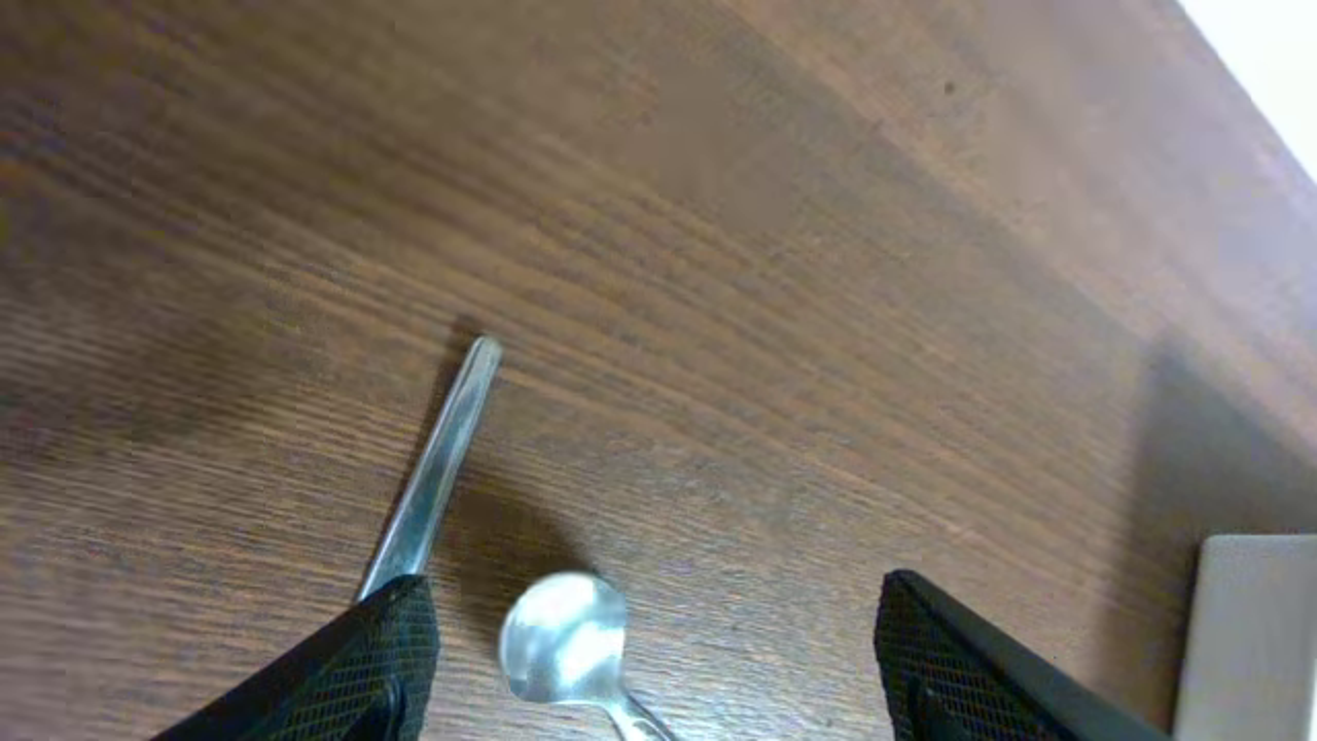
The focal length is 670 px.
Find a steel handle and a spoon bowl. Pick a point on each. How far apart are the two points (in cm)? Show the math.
Steel handle: pixel (439, 472), depth ≈ 13.0 cm
Spoon bowl: pixel (566, 639), depth ≈ 13.8 cm
Gap across the image ≈ 4.3 cm
Depth gap = 13.8 − 13.0 = 0.8 cm
Straight-line distance = √(gap across the image² + depth gap²) = √(4.3² + 0.8²) = 4.4 cm
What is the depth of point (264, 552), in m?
0.116
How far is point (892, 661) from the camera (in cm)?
9.0
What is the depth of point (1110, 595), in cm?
25.0
